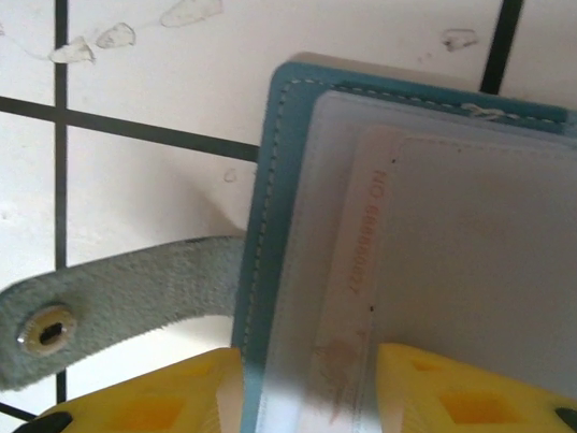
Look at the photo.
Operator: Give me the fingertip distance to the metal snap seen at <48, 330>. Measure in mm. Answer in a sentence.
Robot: From the end effector fingertips to the metal snap seen at <48, 330> it is 52 mm.
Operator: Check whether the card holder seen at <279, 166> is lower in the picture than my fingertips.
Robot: No.
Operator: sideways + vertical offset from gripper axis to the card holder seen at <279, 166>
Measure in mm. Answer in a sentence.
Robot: Aligning the claw with the card holder seen at <279, 166> in gripper coordinates takes 7 mm to the left and 40 mm up.
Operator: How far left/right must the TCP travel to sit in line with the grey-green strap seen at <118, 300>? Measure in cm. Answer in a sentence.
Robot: With respect to the gripper tips, the lateral displacement of the grey-green strap seen at <118, 300> is 3.9 cm to the left.
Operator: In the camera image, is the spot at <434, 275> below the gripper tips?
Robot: No.
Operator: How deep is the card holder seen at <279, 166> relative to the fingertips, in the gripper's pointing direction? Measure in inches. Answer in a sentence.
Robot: The approach depth from the fingertips to the card holder seen at <279, 166> is about 0.8 in.
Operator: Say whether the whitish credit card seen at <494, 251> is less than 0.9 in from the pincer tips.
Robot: No
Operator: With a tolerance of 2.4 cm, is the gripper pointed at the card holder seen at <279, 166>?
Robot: No
